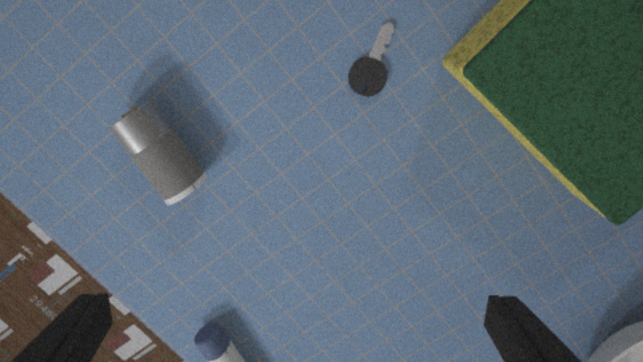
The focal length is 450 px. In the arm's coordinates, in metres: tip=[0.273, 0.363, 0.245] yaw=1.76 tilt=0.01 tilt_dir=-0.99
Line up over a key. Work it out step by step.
Key: pixel (371, 66)
Where the gripper would land: (303, 119)
Gap right in the image ≈ 0.035 m
Gap up in the image ≈ 0.029 m
Image right, in the arm's axes = (cos(yaw), sin(yaw)) = (cos(1.76), sin(1.76)) = (-0.188, 0.982)
Image up, in the arm's axes = (-sin(yaw), cos(yaw)) = (-0.982, -0.188)
Move = gap right · image right + gap up · image up = 0.035 · (-0.188, 0.982) + 0.029 · (-0.982, -0.188) = (-0.035, 0.029) m
New position = tip + move = (0.273, 0.363) + (-0.035, 0.029) = (0.238, 0.392) m
Distance to move = √((-0.035)² + 0.029²) = 0.045 m
Already lined up (within 0.02 m)? 0.045 ≥ 0.02, so no
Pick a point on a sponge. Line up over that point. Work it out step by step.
Sponge: pixel (568, 71)
Where the gripper would land: (303, 119)
Gap right in the image ≈ 0.116 m
Gap up in the image ≈ 0.033 m
Image right, in the arm's axes = (cos(yaw), sin(yaw)) = (cos(1.76), sin(1.76)) = (-0.188, 0.982)
Image up, in the arm's axes = (-sin(yaw), cos(yaw)) = (-0.982, -0.188)
Move = gap right · image right + gap up · image up = 0.116 · (-0.188, 0.982) + 0.033 · (-0.982, -0.188) = (-0.054, 0.108) m
New position = tip + move = (0.273, 0.363) + (-0.054, 0.108) = (0.219, 0.471) m
Distance to move = √((-0.054)² + 0.108²) = 0.121 m
Already lined up (within 0.02 m)? 0.121 ≥ 0.02, so no
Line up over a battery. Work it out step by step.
Battery: pixel (159, 152)
Where the gripper would land: (303, 119)
Gap right in the image ≈ -0.071 m
Gap up in the image ≈ -0.011 m
Image right, in the arm's axes = (cos(yaw), sin(yaw)) = (cos(1.76), sin(1.76)) = (-0.188, 0.982)
Image up, in the arm's axes = (-sin(yaw), cos(yaw)) = (-0.982, -0.188)
Move = gap right · image right + gap up · image up = -0.071 · (-0.188, 0.982) + (-0.011) · (-0.982, -0.188) = (0.024, -0.068) m
New position = tip + move = (0.273, 0.363) + (0.024, -0.068) = (0.297, 0.295) m
Distance to move = √(0.024² + (-0.068)²) = 0.072 m
Already lined up (within 0.02 m)? 0.072 ≥ 0.02, so no
